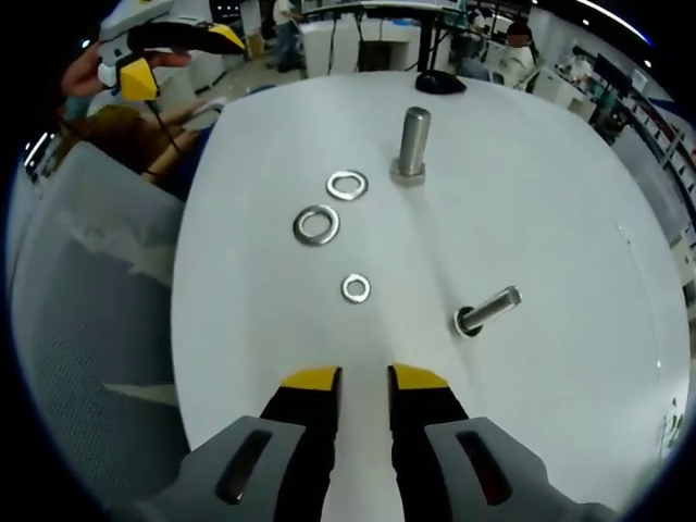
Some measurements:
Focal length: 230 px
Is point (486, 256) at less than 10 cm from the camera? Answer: no
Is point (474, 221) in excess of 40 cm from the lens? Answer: no
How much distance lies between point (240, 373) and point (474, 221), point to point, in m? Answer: 0.211 m
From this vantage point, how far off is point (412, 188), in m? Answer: 0.189 m
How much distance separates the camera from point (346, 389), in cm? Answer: 12.2 cm
